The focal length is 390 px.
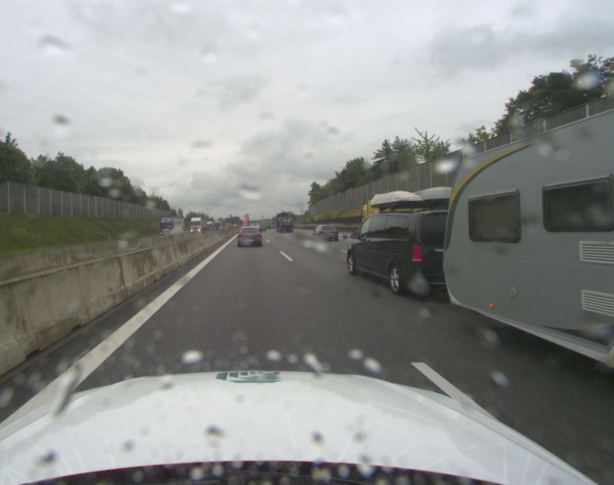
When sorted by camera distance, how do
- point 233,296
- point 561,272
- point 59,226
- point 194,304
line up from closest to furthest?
point 561,272 < point 194,304 < point 233,296 < point 59,226

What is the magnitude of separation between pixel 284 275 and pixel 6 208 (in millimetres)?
55744

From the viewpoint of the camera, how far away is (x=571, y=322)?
13.7 feet

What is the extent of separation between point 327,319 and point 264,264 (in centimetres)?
864

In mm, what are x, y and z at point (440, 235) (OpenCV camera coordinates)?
(2139, -134, 6989)

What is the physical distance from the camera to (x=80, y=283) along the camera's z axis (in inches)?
225

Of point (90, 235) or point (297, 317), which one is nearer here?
point (297, 317)

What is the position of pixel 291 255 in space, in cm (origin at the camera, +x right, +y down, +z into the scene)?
(-92, 62, 1940)

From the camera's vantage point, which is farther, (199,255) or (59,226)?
(59,226)

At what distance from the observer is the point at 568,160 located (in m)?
4.07

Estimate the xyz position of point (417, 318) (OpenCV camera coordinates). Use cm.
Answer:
(168, 118, 672)

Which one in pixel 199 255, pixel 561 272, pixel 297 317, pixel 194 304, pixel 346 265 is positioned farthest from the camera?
pixel 199 255

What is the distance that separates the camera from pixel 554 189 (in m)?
4.21

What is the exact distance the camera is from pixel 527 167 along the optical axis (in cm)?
461

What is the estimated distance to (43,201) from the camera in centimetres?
5850

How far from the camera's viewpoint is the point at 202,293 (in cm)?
850

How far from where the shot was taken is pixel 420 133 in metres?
59.6

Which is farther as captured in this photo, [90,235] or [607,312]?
[90,235]

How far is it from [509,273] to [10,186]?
63.7 meters

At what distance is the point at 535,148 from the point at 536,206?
1.93ft

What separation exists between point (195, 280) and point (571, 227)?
8541 mm

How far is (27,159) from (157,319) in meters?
63.0

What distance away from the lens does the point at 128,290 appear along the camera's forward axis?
7810mm
